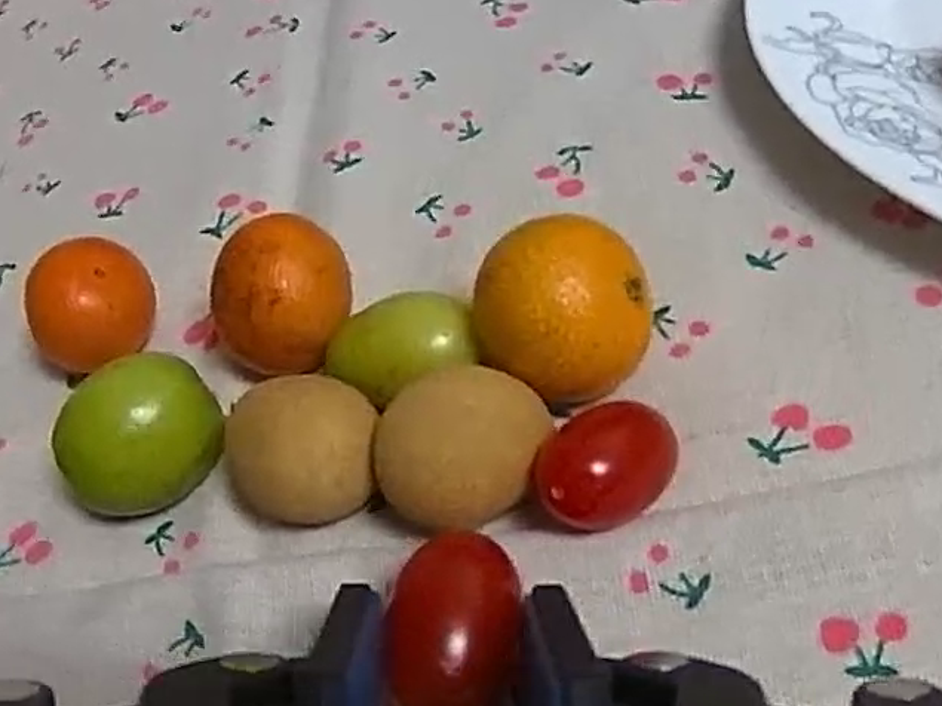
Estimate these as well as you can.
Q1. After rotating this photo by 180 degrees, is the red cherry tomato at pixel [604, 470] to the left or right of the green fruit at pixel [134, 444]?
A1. Left.

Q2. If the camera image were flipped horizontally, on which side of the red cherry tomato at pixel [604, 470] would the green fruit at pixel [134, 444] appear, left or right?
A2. Right.

